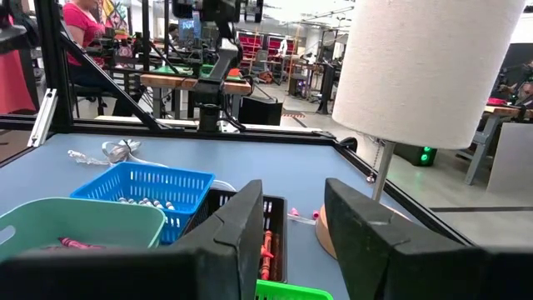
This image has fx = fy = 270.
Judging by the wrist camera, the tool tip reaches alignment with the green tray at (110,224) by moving down.
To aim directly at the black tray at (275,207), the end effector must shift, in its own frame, down.
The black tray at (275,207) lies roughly 10.7 inches from the fingertips.
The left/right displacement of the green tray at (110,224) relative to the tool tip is 7.7 inches left.
